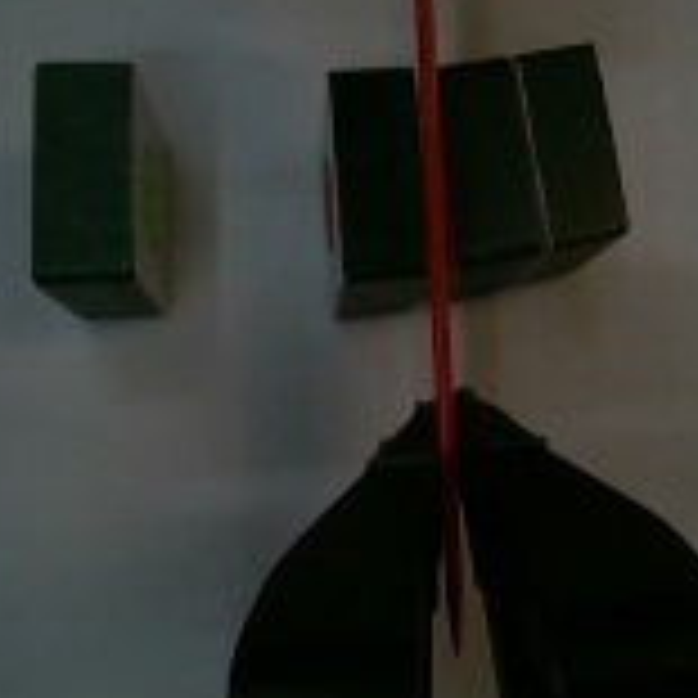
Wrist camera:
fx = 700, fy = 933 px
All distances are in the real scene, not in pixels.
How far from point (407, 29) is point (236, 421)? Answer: About 8.3 cm.
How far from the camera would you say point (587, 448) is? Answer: Around 16.4 cm.
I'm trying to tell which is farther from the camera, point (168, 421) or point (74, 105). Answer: point (168, 421)
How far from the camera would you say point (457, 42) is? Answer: Looks like 17.3 cm.
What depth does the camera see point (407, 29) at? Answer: I'd say 17.3 cm.
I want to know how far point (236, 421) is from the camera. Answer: 16.4 cm, roughly.
